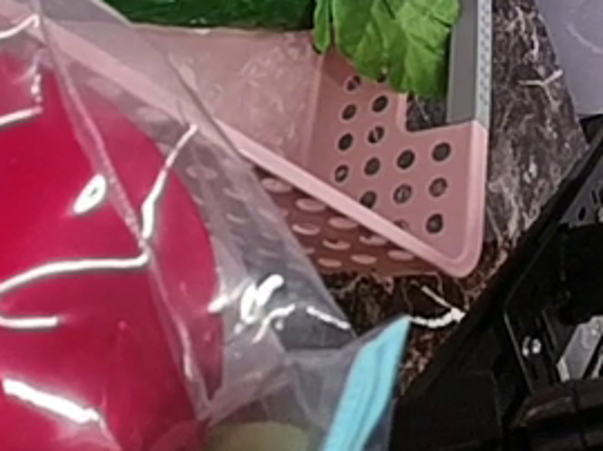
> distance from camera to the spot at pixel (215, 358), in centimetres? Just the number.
11.1
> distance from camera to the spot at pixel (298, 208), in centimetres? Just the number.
22.4
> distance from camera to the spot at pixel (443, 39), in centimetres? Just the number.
30.2
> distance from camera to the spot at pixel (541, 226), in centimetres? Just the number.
46.7
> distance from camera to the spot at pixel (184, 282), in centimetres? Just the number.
11.0
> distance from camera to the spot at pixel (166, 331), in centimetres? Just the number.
10.8
